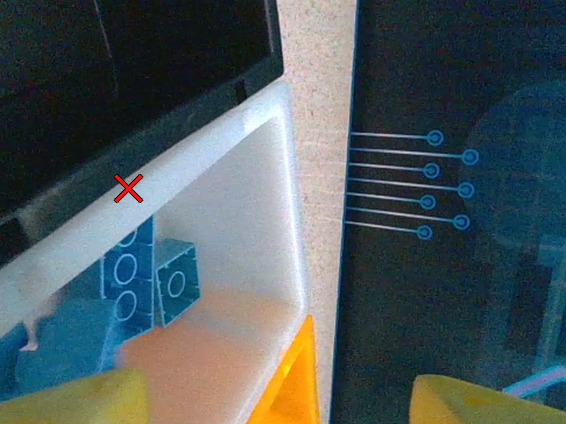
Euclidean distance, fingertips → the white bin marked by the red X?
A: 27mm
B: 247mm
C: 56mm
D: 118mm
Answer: C
